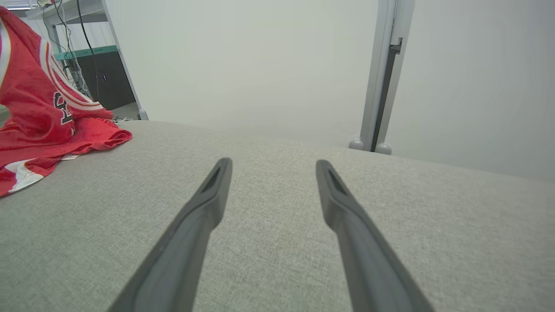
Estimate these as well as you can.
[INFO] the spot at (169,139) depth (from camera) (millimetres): 392
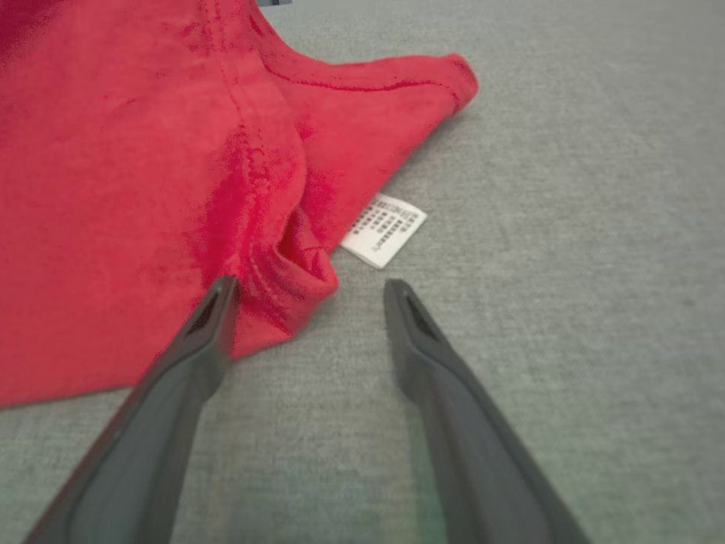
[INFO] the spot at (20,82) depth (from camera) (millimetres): 96
